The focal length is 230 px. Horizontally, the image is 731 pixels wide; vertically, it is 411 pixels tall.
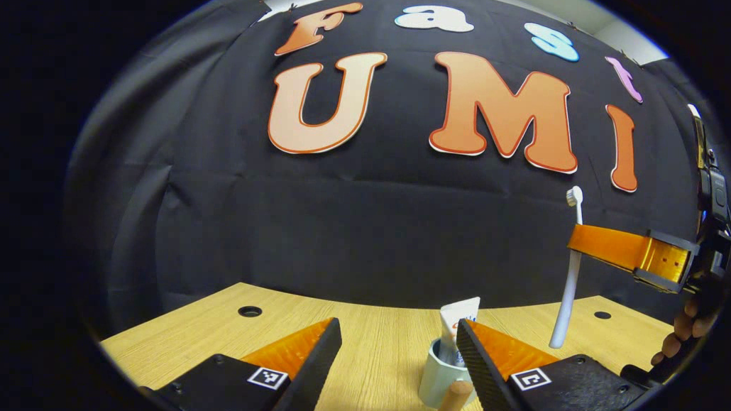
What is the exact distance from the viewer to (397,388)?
0.721 feet

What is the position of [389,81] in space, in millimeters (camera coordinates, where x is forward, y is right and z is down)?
(476, 46, -343)

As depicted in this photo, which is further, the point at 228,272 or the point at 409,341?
the point at 228,272

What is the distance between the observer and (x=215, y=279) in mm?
578

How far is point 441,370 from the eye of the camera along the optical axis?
0.540 ft

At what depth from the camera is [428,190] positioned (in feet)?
1.56

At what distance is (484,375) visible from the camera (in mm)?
67

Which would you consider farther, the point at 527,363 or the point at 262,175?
the point at 262,175

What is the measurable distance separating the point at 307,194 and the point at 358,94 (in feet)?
0.99

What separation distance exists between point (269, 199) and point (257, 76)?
477 mm

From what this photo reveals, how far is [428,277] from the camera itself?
48.4cm

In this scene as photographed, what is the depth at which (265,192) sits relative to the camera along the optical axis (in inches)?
21.66

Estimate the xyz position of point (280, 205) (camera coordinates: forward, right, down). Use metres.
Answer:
(0.542, -0.213, -0.003)

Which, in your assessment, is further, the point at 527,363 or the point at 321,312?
the point at 321,312

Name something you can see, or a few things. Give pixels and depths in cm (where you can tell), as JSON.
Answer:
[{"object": "white toothpaste tube", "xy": [454, 315]}, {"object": "wooden desktop", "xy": [367, 363], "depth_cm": 28.6}, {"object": "white toothbrush", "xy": [569, 278]}, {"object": "pale green cup", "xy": [440, 387], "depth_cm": 16.4}]

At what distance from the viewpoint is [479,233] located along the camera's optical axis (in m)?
0.46

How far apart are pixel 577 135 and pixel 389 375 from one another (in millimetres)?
761

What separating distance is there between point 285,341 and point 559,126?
686 millimetres
